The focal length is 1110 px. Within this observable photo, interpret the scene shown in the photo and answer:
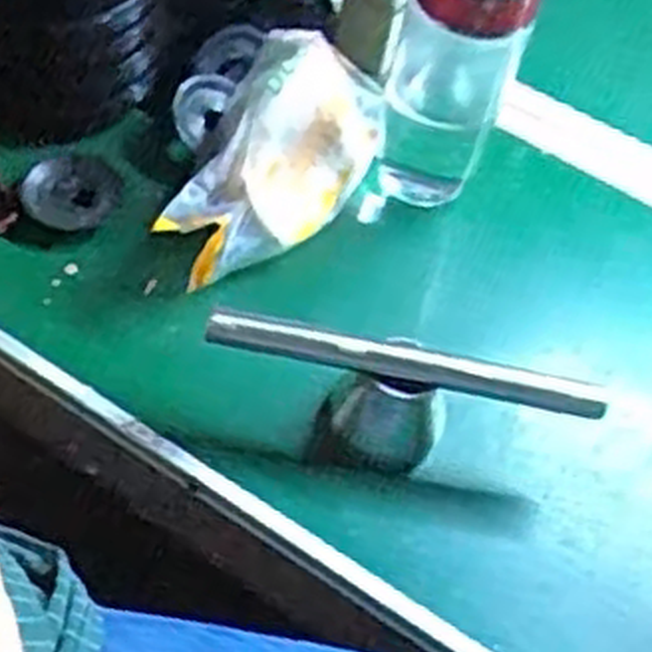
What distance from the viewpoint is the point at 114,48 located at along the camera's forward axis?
2.242 ft

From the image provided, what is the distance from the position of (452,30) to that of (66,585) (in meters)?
0.35

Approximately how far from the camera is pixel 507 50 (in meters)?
0.61

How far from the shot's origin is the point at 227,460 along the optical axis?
1.924 ft

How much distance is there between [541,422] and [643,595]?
0.10 m

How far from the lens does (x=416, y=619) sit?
0.55 metres

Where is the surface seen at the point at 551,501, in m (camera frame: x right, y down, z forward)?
(0.121, 0.095, 0.604)

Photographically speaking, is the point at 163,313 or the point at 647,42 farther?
the point at 647,42

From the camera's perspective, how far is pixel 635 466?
625 millimetres

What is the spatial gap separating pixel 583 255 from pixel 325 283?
164mm

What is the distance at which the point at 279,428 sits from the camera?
2.003 feet

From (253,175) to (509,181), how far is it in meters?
0.20

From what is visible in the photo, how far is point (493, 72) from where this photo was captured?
0.62m

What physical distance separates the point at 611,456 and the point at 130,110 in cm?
36.1

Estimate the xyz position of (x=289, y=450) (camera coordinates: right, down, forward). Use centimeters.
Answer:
(-2.0, 6.8, 60.9)

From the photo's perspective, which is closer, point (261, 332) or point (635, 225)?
point (261, 332)

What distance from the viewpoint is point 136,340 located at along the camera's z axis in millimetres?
626

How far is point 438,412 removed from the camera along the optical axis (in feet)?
1.91

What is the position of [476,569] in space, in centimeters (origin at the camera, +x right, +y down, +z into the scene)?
(7.6, 12.4, 57.1)

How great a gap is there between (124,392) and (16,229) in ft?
0.40

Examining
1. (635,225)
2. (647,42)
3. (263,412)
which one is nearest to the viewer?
(263,412)

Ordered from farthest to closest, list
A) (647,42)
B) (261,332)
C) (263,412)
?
(647,42)
(263,412)
(261,332)
